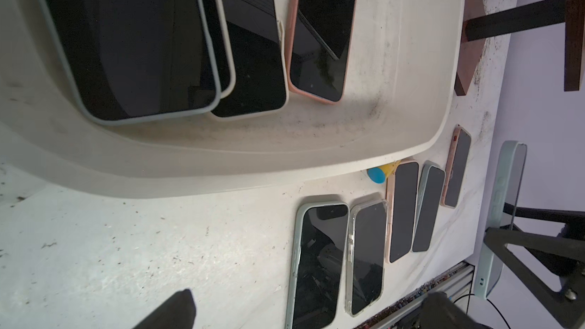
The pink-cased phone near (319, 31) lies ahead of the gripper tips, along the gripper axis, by 20.3 cm.
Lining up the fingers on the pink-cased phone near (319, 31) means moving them 0.9 cm right and 9.7 cm up.
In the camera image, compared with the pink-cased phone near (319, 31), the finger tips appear lower.
